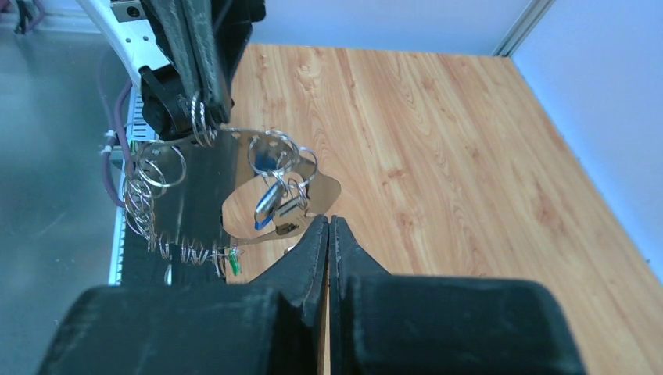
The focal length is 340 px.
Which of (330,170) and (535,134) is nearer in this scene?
(330,170)

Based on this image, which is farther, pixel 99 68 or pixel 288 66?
pixel 288 66

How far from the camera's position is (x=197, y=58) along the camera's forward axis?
0.132 m

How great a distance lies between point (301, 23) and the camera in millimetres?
694

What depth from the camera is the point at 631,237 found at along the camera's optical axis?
609mm

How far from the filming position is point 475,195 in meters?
0.580

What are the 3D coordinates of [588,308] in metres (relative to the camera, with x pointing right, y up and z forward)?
(0.401, -0.190, 0.511)

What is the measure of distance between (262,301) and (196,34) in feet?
0.415

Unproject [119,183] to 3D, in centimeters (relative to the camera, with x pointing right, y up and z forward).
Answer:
(-28.4, 0.2, 45.3)

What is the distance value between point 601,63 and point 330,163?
58.2cm

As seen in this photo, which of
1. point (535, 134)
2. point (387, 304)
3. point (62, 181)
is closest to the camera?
point (387, 304)

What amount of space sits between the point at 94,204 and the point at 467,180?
0.575 metres

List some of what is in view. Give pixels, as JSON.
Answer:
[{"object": "blue-headed key", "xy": [266, 201]}, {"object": "keyring", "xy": [153, 166]}, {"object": "green tag", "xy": [234, 263]}]

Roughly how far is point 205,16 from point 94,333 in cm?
13.0

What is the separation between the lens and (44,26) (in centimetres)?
56.7

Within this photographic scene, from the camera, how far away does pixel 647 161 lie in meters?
0.593

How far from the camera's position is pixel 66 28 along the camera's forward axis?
0.576 m

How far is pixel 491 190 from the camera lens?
1.951 ft
